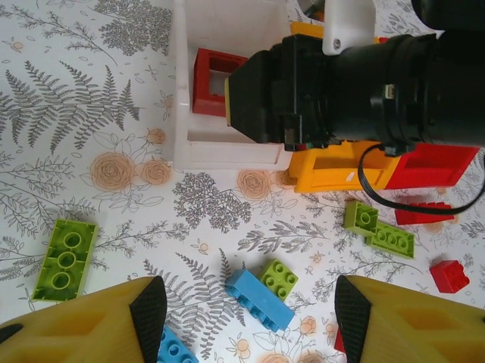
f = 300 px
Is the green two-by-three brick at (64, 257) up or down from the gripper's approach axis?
down

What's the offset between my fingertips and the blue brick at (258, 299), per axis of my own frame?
right: 9 millimetres; down: 139 millimetres; forward: 124 millimetres

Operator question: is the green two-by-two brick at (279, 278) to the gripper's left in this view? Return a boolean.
false

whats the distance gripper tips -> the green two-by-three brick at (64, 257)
~212 millimetres

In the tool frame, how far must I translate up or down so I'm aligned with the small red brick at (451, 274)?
down: 188 millimetres

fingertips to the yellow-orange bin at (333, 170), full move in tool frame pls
right: 93 millimetres; down: 56 millimetres; forward: 222 millimetres

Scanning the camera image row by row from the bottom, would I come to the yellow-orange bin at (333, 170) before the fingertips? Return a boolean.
false

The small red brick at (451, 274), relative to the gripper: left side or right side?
right

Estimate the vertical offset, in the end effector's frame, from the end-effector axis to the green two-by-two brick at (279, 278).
down: 140 millimetres

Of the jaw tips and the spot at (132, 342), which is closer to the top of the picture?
the jaw tips

